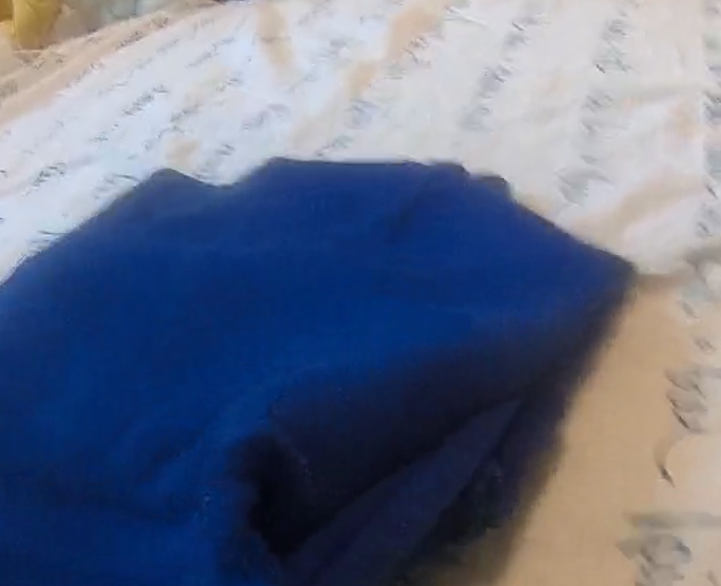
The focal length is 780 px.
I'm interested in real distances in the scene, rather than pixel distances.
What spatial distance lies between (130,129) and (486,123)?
251mm

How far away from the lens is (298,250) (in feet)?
0.931

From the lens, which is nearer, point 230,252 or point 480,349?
point 480,349

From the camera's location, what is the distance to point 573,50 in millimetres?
480

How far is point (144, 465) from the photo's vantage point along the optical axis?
197mm

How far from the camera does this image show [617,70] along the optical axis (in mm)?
445

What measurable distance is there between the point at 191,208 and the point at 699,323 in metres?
0.213

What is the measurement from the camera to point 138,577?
0.175 metres

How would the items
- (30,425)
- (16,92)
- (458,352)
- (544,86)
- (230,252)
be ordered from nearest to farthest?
(458,352), (30,425), (230,252), (544,86), (16,92)

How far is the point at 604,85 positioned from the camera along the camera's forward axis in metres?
0.427

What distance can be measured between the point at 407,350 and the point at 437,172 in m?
0.142

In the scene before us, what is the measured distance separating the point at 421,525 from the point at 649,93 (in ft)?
1.095

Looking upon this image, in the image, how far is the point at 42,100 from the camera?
2.132ft

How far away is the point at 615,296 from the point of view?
26.1 centimetres

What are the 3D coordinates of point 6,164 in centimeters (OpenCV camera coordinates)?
(-25.3, -10.3, 53.4)

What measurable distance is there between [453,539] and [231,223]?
16.7 centimetres

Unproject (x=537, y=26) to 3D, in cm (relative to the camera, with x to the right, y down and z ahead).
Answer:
(12.7, -19.1, 52.9)

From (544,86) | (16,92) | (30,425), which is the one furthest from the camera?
(16,92)

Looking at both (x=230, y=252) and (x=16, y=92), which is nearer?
(x=230, y=252)

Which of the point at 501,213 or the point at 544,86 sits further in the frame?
the point at 544,86

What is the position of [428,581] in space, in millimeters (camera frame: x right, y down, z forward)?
(19, 74, 194)

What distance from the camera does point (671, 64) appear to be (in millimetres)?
440

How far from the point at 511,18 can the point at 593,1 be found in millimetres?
70
